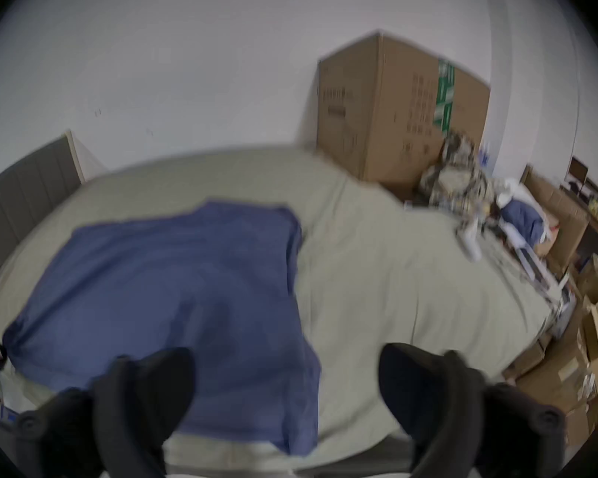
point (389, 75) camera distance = 44.1 cm.
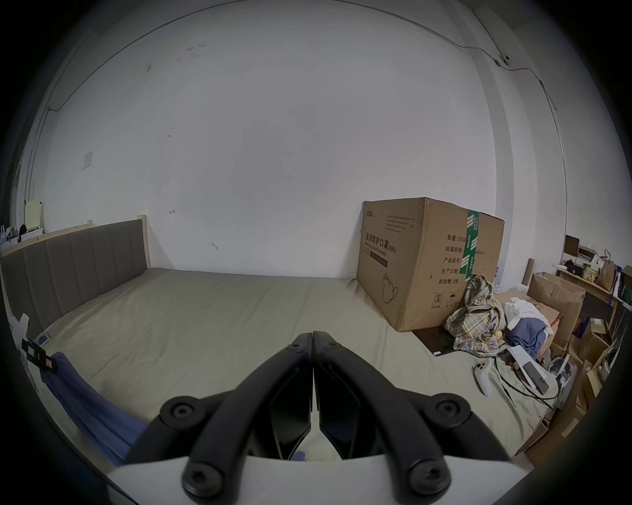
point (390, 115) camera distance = 97.5 cm.
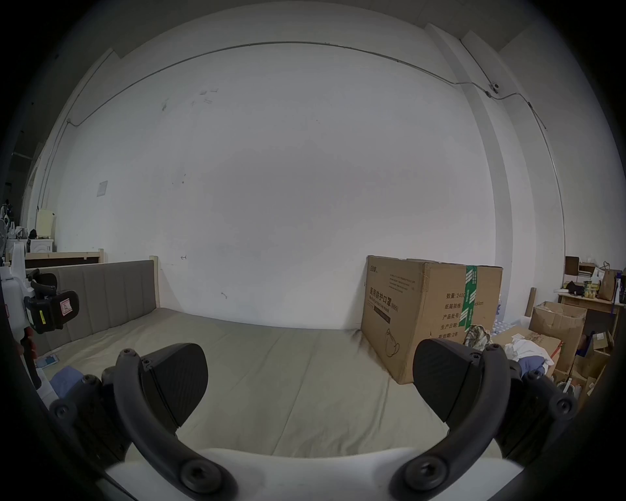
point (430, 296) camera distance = 55.8 cm.
